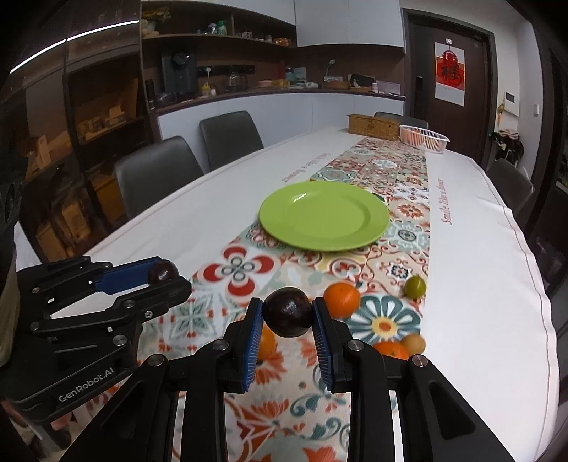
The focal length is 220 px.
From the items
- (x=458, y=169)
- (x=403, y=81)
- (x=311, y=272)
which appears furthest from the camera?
(x=403, y=81)

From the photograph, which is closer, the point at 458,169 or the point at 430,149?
the point at 458,169

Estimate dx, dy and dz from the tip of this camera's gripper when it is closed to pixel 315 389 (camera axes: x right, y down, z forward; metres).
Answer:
(0.024, 0.093, 0.035)

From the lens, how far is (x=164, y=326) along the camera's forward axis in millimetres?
220

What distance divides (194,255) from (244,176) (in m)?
0.315

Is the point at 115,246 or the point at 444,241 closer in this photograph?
the point at 444,241

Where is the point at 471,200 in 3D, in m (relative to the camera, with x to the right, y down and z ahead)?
(0.491, -0.117, 0.420)

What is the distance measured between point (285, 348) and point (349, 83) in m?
2.303

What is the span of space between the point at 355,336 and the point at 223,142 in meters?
1.148

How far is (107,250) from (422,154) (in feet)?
3.504

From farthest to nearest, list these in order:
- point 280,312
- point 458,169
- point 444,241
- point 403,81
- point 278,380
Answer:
point 403,81 > point 458,169 > point 444,241 > point 278,380 > point 280,312

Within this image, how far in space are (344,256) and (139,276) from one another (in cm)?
24.9

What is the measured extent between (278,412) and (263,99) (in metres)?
1.640

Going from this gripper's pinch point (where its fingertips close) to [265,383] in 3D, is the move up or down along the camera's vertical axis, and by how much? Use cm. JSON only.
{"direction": "down", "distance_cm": 9.1}

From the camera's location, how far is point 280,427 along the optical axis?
137 mm

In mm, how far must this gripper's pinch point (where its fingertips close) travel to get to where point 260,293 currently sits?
133

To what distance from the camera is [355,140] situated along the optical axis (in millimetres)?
851

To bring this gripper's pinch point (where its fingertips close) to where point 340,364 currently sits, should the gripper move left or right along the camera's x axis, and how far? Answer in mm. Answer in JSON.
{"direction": "right", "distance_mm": 18}

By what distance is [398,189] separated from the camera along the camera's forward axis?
0.455 metres

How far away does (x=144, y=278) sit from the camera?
0.136m

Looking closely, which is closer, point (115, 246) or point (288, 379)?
point (288, 379)

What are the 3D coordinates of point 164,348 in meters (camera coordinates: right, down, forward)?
(-0.137, 0.115, 0.197)

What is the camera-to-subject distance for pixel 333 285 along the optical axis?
22.0cm

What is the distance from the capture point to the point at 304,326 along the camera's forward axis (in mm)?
108

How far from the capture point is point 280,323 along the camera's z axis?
0.347 ft

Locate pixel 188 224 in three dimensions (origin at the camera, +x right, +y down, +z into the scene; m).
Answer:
(-0.190, -0.039, 0.391)

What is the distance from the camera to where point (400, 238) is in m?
0.319
